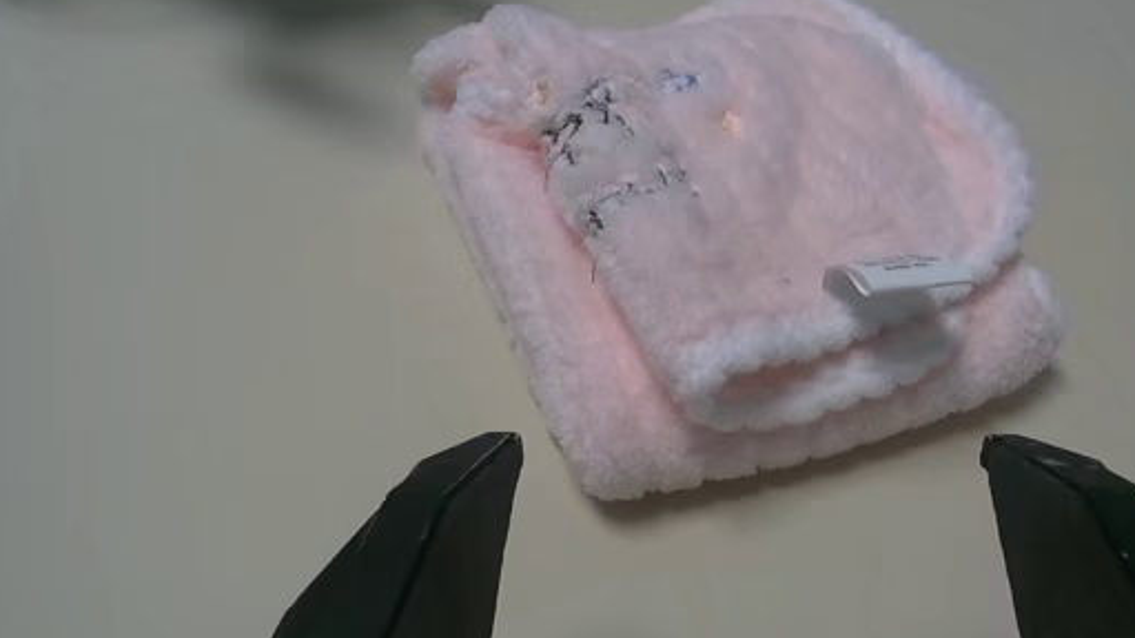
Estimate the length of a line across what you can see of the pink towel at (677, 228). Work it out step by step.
Physical size ≈ 14.4 cm
Edge pixels: (484, 272), (1020, 150)
Size in the image = √((1020 − 484)² + (272 − 150)²) = 550 px
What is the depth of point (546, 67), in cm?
22.1
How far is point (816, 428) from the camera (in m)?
0.201
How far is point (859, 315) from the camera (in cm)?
19.6
